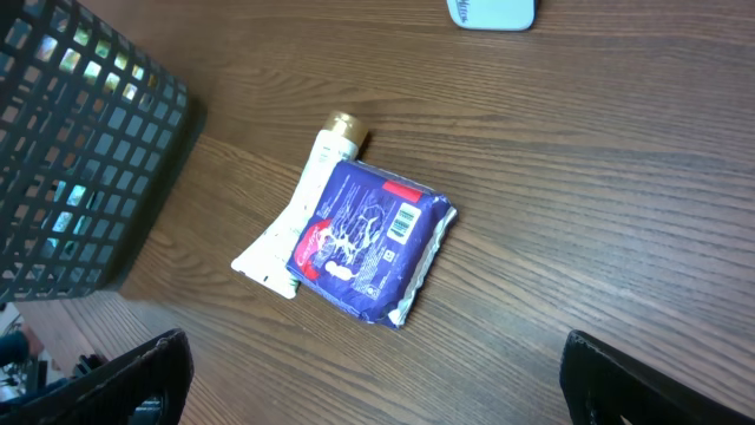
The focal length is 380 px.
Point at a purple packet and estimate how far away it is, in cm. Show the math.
Pixel: (371, 237)
Opposite edges: (338, 306), (401, 177)
Size in the image = √((401 - 338)² + (306 - 177)²) = 144 px
Actual size ≈ 13.0 cm
Distance from the camera = focal length · actual size / size in the image = 380 · 13.0 / 144 = 34.3 cm
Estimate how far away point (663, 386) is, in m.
0.064
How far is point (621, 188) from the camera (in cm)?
31.5
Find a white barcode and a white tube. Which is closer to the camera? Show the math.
White barcode: at (402, 226), depth ≈ 33.1 cm
White tube: at (261, 261), depth ≈ 41.5 cm
Comparison: 33.1 < 41.5
Closer to the camera: white barcode
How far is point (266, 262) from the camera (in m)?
0.415
